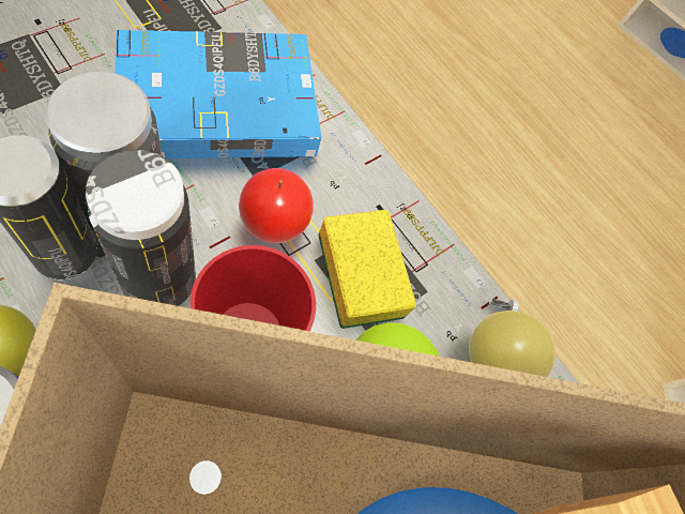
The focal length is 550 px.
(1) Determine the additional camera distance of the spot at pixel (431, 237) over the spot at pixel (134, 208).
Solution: 21.4 centimeters, approximately.
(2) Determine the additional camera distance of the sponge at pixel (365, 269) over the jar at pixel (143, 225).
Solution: 15.1 centimeters, approximately.
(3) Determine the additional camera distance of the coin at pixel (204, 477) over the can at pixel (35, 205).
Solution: 6.6 centimeters, approximately.
